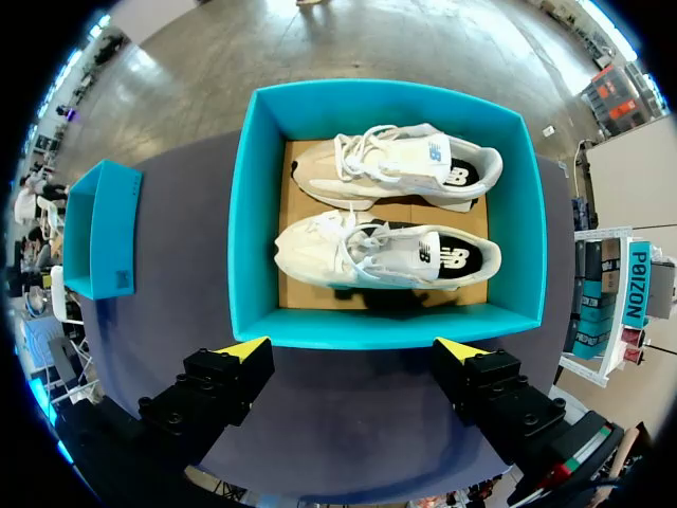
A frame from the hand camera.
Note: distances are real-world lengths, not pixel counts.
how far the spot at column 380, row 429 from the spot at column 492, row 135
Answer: Approx. 560 mm
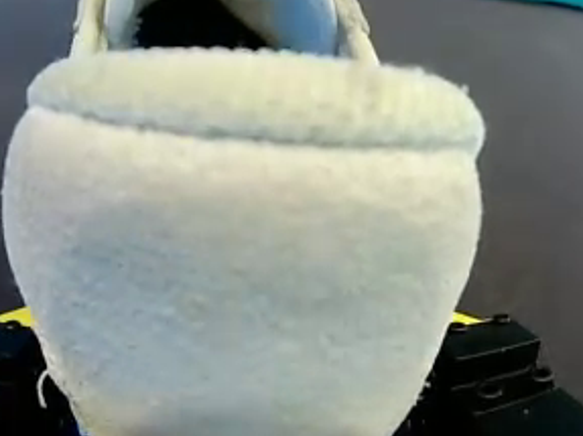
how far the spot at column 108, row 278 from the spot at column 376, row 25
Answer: Approx. 282 mm
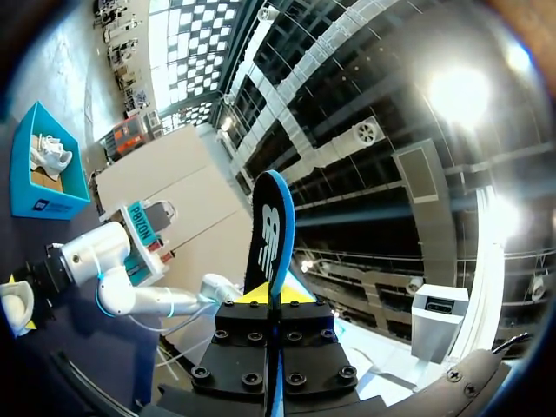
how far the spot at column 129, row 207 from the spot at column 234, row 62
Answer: Approx. 7171 mm
